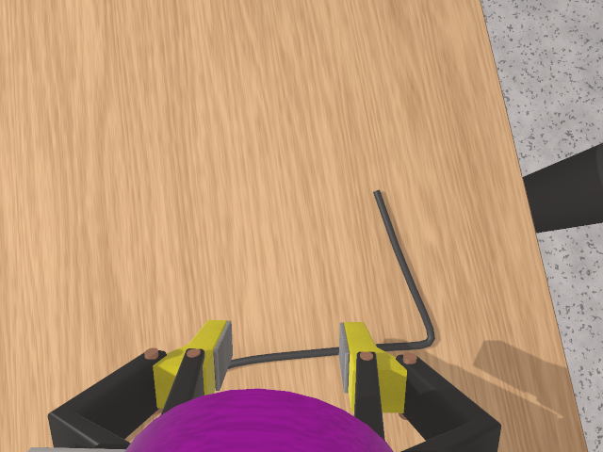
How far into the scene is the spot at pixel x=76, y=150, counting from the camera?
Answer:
9 in.
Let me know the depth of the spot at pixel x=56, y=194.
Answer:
9 in.
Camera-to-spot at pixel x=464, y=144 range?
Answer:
9 in.
